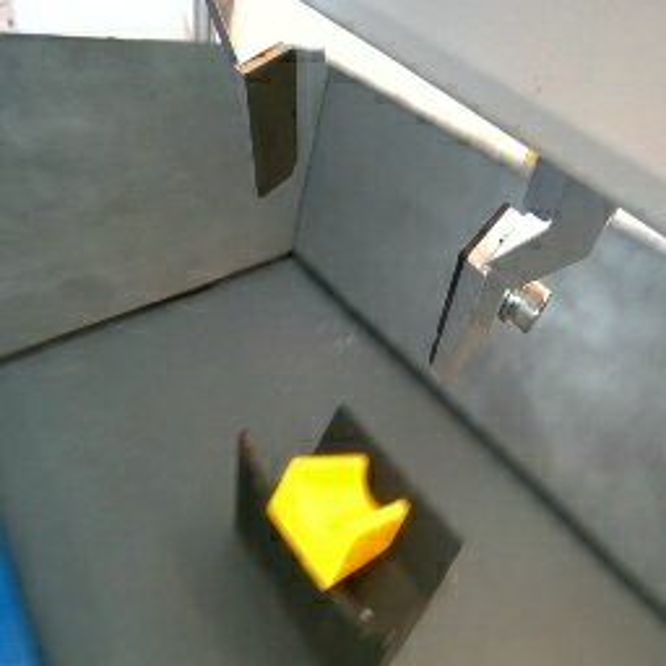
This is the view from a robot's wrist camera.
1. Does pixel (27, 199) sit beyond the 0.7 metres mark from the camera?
no
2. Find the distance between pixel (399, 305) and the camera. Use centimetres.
around 44.9 centimetres
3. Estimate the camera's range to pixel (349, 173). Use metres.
around 0.519 metres
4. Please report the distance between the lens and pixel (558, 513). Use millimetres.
around 352 millimetres
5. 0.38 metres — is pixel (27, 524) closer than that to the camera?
yes
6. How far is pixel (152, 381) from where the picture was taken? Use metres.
around 0.361 metres
